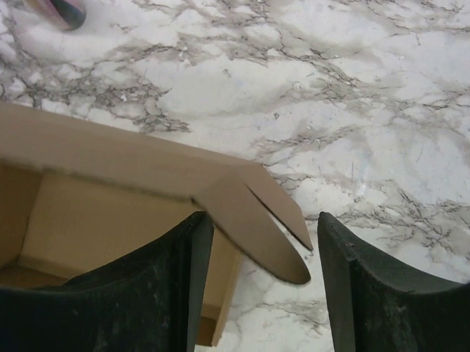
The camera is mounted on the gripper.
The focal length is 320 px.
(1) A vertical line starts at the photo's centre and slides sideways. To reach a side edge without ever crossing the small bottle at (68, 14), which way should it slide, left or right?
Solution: right
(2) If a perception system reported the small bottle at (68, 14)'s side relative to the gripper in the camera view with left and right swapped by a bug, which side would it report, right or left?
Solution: right
